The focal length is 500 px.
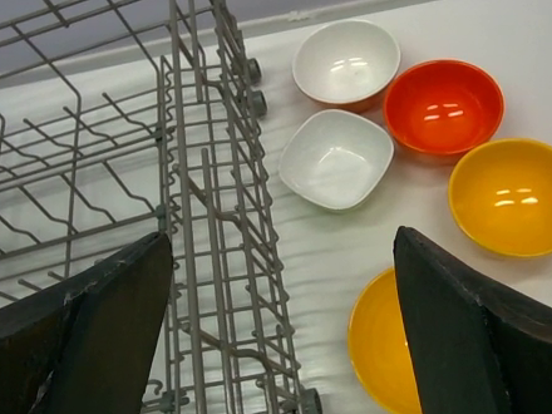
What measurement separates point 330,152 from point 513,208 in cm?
18.5

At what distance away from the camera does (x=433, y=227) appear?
45.9cm

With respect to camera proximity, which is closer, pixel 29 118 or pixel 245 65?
pixel 245 65

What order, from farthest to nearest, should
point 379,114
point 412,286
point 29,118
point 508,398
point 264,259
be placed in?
point 29,118
point 379,114
point 264,259
point 412,286
point 508,398

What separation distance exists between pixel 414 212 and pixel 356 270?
79 mm

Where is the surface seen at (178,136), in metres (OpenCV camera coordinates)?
(-0.054, -0.040, 0.280)

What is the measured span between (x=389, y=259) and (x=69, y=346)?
0.397 meters

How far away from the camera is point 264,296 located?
0.448 m

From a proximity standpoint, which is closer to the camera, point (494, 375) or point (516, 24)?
point (494, 375)

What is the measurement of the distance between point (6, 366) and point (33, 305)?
0.025 m

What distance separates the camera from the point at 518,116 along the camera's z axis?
0.486 m

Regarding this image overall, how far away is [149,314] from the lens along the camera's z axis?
0.428ft

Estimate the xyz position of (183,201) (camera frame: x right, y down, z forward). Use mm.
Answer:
(-49, -3, 271)

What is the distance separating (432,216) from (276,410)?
0.820ft

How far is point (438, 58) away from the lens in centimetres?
54.4

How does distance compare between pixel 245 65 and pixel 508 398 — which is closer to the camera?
pixel 508 398

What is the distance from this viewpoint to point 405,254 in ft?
0.449

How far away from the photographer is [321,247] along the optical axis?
0.479m

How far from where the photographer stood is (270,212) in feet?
1.590

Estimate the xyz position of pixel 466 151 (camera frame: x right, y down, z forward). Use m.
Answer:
(0.169, -0.050, 0.429)

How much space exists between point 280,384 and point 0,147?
1.494 ft

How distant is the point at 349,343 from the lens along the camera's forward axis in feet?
1.291

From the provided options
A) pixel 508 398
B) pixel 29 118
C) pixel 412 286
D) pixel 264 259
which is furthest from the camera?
pixel 29 118
